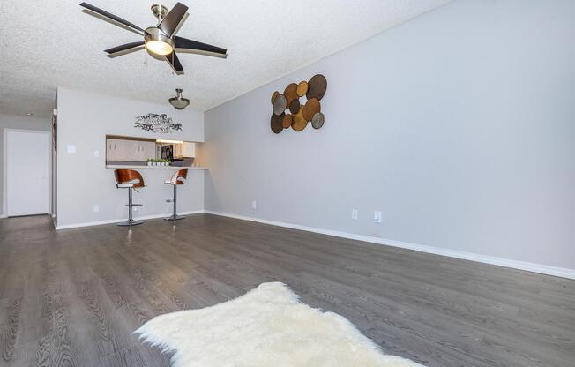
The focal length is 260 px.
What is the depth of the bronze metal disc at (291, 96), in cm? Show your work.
Edge pixels: (288, 84), (289, 105)
Physical size ≈ 33.3 cm
Apparent size = sqrt((289 - 288)^2 + (105 - 84)^2) = 21 px
Depth = focal length * physical size / apparent size = 260 * 33.3 / 21 = 412.3 cm
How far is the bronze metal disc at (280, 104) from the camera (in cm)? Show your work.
Edge pixels: (279, 94), (279, 114)
Physical size ≈ 34.8 cm
Apparent size = 114 - 94 = 20 px
Depth = focal length * physical size / apparent size = 260 * 34.8 / 20 = 452.4 cm
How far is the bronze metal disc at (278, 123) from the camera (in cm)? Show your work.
Edge pixels: (278, 114), (276, 133)
Physical size ≈ 32.6 cm
Apparent size = sqrt((278 - 276)^2 + (133 - 114)^2) = 19 px
Depth = focal length * physical size / apparent size = 260 * 32.6 / 19 = 446.1 cm
